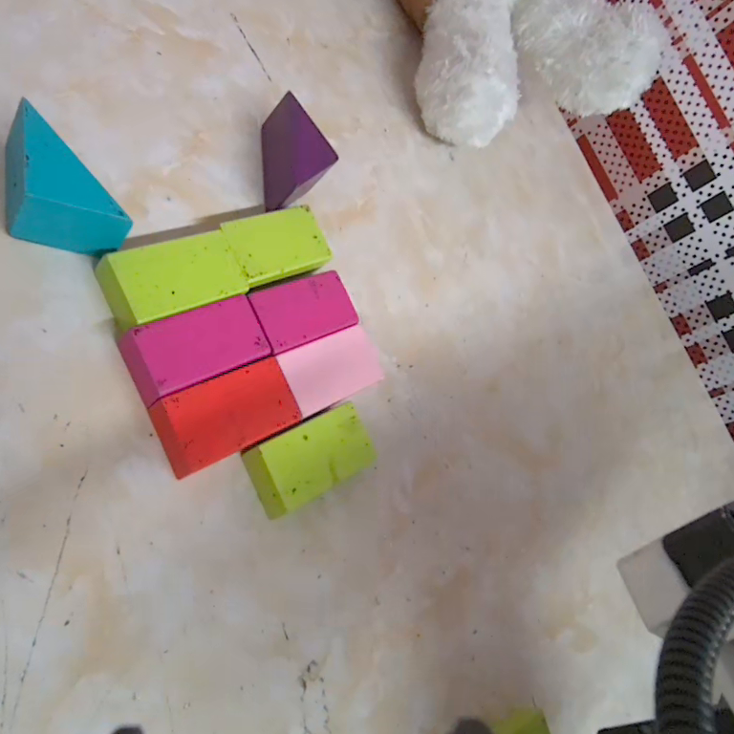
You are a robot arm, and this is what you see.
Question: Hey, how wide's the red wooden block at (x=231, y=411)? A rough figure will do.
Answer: 30 mm

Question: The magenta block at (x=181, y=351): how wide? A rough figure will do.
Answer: 27 mm

